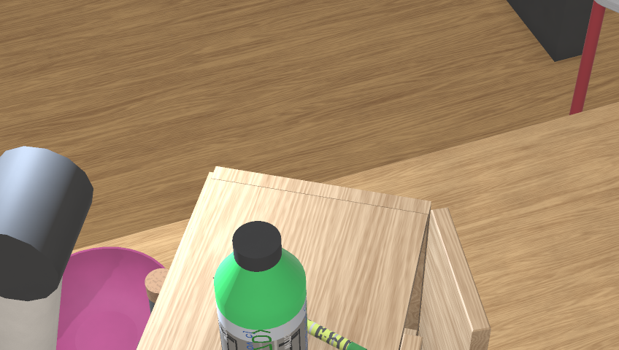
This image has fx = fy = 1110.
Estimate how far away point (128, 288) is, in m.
1.40
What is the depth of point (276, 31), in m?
2.96
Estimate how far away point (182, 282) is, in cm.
82.1
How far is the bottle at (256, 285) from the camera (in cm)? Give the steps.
Actual span ≈ 5.7 cm
Edges: (214, 287), (305, 284)
Apparent span = √((305 − 214)² + (287 − 284)²) = 91 px
Depth = focal length × actual span / apparent span = 1110 × 5.7 / 91 = 69.5 cm
